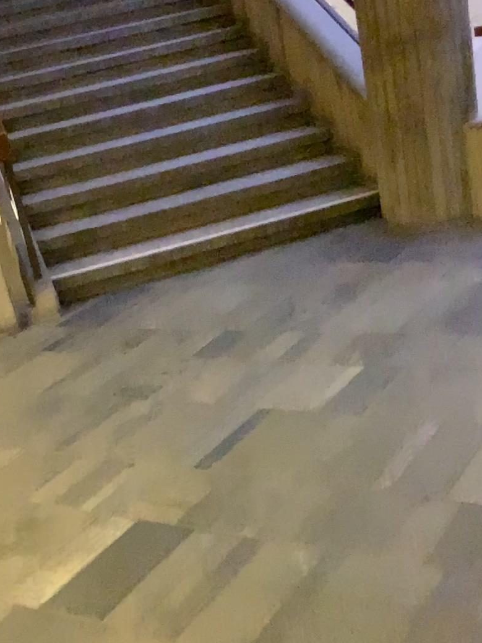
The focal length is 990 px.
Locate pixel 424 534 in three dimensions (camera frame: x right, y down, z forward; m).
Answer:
(0.47, 0.54, 2.51)

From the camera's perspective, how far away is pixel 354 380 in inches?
138

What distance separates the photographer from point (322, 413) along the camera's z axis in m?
3.30

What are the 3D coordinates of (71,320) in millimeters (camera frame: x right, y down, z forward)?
(-825, -2, 4769)

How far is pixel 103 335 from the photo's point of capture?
14.7ft

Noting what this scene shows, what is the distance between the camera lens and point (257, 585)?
241cm

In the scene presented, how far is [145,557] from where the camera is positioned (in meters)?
2.63

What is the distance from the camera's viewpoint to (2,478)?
128 inches

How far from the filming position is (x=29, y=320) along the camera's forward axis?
487 cm

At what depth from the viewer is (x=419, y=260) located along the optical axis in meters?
4.70

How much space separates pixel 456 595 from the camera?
88.2 inches

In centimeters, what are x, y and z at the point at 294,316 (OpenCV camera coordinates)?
(23, -2, 427)
